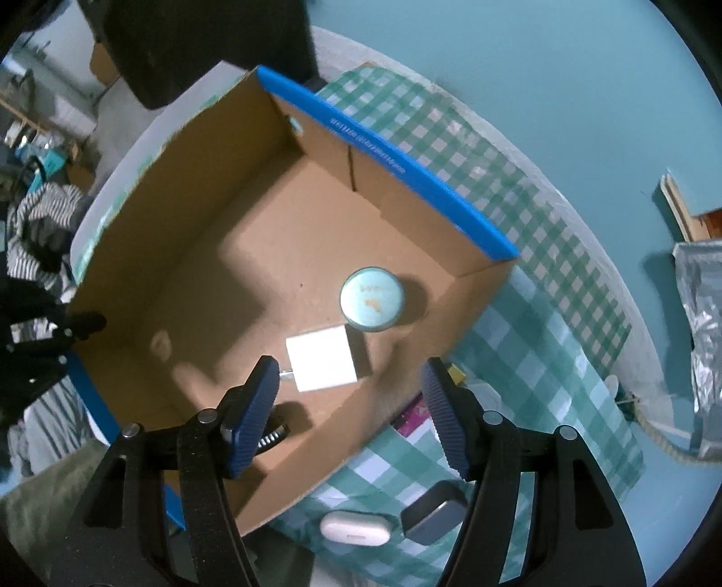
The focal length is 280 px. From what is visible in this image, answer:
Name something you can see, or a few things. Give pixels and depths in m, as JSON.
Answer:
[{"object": "grey case", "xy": [434, 516], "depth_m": 0.191}, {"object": "white earbud case", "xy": [355, 531], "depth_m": 0.204}]

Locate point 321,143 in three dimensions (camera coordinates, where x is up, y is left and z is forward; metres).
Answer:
(0.121, 0.022, 0.202)

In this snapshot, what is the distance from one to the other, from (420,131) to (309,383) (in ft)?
2.15

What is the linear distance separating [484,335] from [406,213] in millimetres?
136

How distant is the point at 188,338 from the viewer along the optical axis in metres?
0.25

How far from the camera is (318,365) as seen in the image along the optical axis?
21.6cm

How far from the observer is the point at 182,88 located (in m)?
0.51

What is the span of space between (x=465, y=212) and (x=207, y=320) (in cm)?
24.2

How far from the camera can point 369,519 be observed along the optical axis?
21.7 centimetres

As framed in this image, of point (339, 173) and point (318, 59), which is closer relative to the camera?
point (339, 173)

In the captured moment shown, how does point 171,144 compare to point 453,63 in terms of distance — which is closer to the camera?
point 171,144

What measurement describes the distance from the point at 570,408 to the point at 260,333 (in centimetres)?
35.3

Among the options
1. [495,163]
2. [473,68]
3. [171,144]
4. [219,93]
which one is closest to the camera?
[171,144]

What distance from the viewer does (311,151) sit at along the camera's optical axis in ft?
0.77

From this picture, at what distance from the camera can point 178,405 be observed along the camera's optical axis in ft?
0.80

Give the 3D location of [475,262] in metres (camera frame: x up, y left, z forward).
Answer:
(0.021, -0.087, 0.179)

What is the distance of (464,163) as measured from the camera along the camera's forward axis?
591 mm

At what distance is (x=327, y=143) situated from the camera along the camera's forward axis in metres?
0.19
